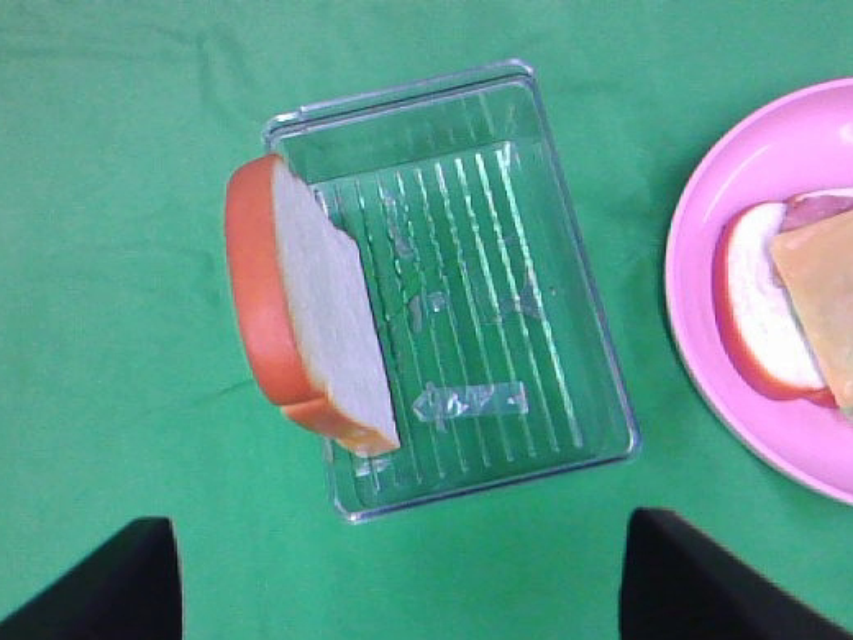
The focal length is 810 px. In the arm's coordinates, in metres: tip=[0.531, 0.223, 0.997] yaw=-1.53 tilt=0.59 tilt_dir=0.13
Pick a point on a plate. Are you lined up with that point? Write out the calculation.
Plate: pixel (839, 132)
Spot straight below the gripper: (416, 551)
Error right in the picture ≈ 0.209 m
Error up in the picture ≈ 0.205 m
Picture right, in the arm's axes = (cos(yaw), sin(yaw)) = (cos(-1.53), sin(-1.53)) = (0.041, -0.999)
Picture up, in the arm's axes = (-sin(yaw), cos(yaw)) = (0.999, 0.041)
Move = error right × picture right + error up × picture up = 0.209 × (0.041, -0.999) + 0.205 × (0.999, 0.041) = (0.213, -0.200) m
Target = tip + move = (0.531, 0.223) + (0.213, -0.200) = (0.744, 0.023) m
Distance to move = √(0.213² + (-0.200)²) = 0.292 m
Lined up (within 0.02 m)? 0.292 ≥ 0.02, so no
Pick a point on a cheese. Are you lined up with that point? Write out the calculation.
Cheese: pixel (850, 269)
Spot straight below the gripper: (416, 551)
Error right in the picture ≈ 0.194 m
Error up in the picture ≈ 0.125 m
Picture right, in the arm's axes = (cos(yaw), sin(yaw)) = (cos(-1.53), sin(-1.53)) = (0.041, -0.999)
Picture up, in the arm's axes = (-sin(yaw), cos(yaw)) = (0.999, 0.041)
Move = error right × picture right + error up × picture up = 0.194 × (0.041, -0.999) + 0.125 × (0.999, 0.041) = (0.133, -0.189) m
Target = tip + move = (0.531, 0.223) + (0.133, -0.189) = (0.664, 0.034) m
Distance to move = √(0.133² + (-0.189)²) = 0.231 m
Lined up (within 0.02 m)? 0.231 ≥ 0.02, so no
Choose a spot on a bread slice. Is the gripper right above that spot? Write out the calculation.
Bread slice: pixel (299, 291)
Spot straight below the gripper: (416, 551)
Error right in the picture ≈ -0.041 m
Error up in the picture ≈ 0.091 m
Picture right, in the arm's axes = (cos(yaw), sin(yaw)) = (cos(-1.53), sin(-1.53)) = (0.041, -0.999)
Picture up, in the arm's axes = (-sin(yaw), cos(yaw)) = (0.999, 0.041)
Move = error right × picture right + error up × picture up = -0.041 × (0.041, -0.999) + 0.091 × (0.999, 0.041) = (0.089, 0.045) m
Target = tip + move = (0.531, 0.223) + (0.089, 0.045) = (0.620, 0.268) m
Distance to move = √(0.089² + 0.045²) = 0.100 m
Lined up (within 0.02 m)? 0.100 ≥ 0.02, so no
